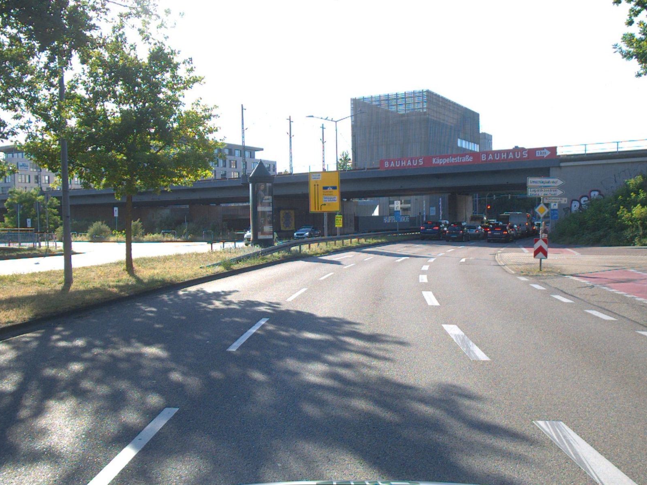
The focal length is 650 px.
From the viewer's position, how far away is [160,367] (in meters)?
7.55

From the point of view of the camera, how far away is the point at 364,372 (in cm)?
754

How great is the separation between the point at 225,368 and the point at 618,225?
145 feet

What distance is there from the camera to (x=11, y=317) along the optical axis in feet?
33.6

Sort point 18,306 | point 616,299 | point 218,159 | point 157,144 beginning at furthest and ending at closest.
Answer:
point 157,144
point 218,159
point 616,299
point 18,306

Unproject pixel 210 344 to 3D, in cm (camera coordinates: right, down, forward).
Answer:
(-155, 134, 904)

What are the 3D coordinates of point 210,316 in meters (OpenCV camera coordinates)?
(-2.09, 1.30, 12.08)

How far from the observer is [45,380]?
22.3 feet

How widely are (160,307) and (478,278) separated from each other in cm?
1177

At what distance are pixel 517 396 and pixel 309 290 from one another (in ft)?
36.6

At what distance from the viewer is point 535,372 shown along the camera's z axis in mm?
7631

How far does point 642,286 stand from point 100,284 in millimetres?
15491

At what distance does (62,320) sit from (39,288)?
5.51m

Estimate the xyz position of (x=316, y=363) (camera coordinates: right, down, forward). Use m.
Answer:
(-0.09, 1.42, 8.03)

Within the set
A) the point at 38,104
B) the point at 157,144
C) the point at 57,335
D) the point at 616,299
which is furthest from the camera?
the point at 157,144

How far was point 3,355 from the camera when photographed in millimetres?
8038

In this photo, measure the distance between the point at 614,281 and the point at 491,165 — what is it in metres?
40.2

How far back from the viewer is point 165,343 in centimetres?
907

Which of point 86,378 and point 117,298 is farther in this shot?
point 117,298

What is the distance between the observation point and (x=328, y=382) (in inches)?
277

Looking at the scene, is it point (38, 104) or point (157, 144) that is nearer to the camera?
point (38, 104)

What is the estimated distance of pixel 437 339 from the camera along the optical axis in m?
9.89

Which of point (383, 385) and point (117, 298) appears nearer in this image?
point (383, 385)
